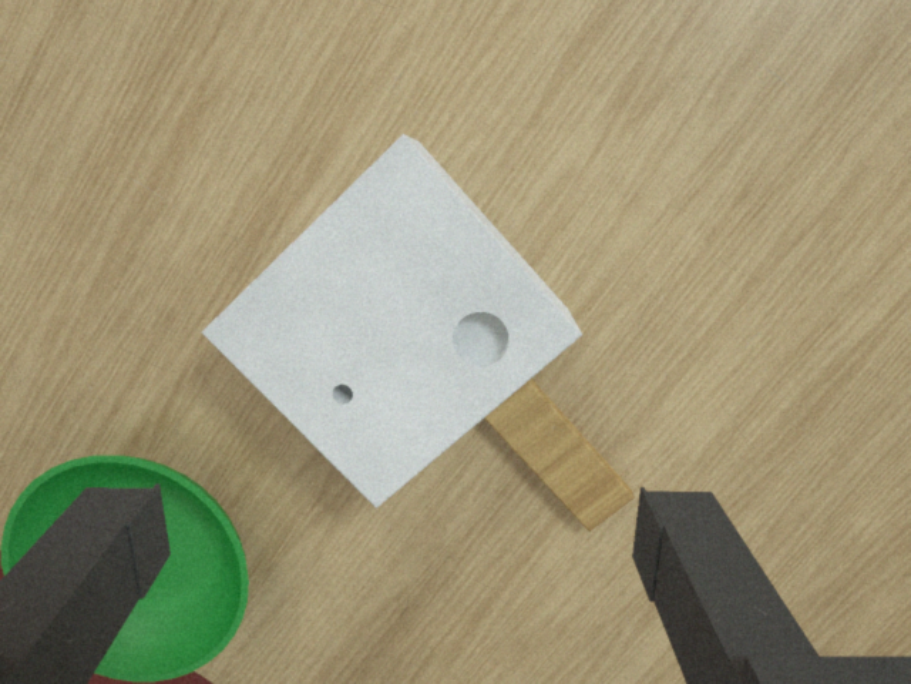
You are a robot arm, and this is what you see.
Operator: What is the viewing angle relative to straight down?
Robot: 14°
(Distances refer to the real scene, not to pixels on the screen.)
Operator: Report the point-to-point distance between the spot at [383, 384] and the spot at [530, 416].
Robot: 7 centimetres
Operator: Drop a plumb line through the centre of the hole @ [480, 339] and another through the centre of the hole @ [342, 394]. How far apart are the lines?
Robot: 5 centimetres
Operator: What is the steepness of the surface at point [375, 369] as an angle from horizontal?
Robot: 0°
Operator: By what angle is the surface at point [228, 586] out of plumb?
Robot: 41°
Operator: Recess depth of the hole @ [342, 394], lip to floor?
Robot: 1 centimetre
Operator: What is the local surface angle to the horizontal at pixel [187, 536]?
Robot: 0°
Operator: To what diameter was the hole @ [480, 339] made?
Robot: 2 centimetres
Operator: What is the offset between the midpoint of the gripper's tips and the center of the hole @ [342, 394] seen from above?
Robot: 3 centimetres
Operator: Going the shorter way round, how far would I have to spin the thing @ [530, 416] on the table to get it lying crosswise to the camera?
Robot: 48°
